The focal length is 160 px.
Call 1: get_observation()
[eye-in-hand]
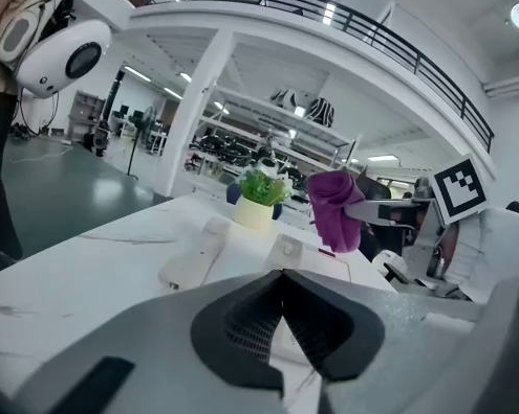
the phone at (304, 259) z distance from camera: 28 cm
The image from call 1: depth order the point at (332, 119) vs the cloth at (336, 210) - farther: the point at (332, 119)
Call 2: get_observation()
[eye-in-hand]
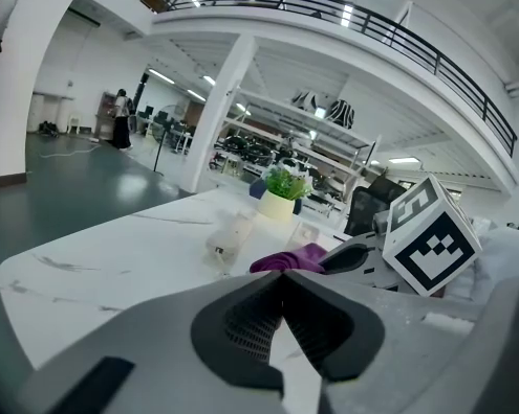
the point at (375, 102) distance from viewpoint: 192 cm
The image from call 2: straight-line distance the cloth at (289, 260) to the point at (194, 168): 220 cm
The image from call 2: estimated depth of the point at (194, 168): 210 cm
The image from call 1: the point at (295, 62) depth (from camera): 159 cm
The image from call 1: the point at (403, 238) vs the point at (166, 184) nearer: the point at (403, 238)
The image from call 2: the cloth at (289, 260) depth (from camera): 19 cm
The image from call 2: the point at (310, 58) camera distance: 147 cm
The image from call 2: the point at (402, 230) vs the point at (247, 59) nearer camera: the point at (402, 230)
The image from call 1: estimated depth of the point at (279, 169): 206 cm
